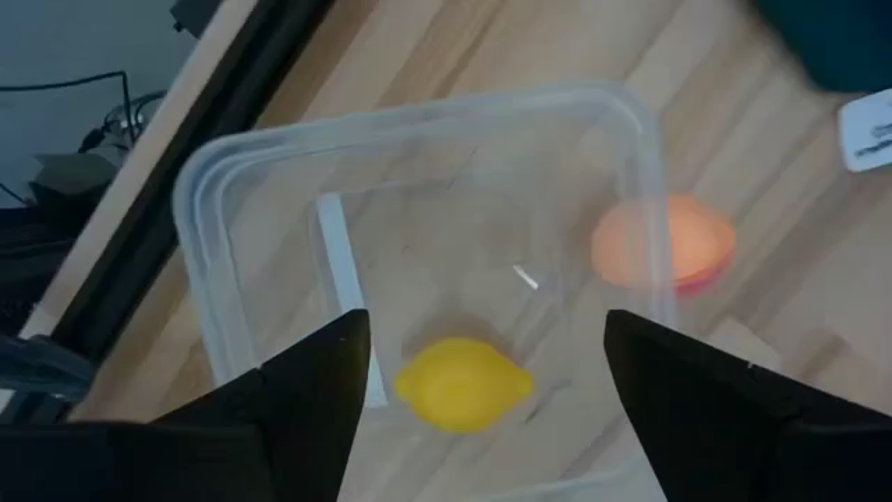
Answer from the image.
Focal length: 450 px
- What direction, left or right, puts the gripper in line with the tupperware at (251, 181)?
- Horizontally, the tupperware at (251, 181) is offset from the gripper to the left.
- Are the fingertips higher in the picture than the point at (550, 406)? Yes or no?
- Yes.
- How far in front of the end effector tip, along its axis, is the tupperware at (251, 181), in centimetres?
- The gripper's remaining advance to be level with the tupperware at (251, 181) is 12.1 centimetres.
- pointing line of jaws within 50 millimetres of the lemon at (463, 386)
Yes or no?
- no
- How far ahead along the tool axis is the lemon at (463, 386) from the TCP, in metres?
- The forward distance from the fingertips along the gripper's pointing direction to the lemon at (463, 386) is 0.074 metres.
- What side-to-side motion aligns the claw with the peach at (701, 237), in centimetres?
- The left/right displacement of the peach at (701, 237) relative to the tool tip is 9.5 centimetres to the right.
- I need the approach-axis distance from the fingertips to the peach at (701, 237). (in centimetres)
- The forward distance from the fingertips along the gripper's pointing direction to the peach at (701, 237) is 8.2 centimetres.
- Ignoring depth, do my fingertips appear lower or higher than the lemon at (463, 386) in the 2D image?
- In the 2D image, the fingertips appear higher than the lemon at (463, 386).
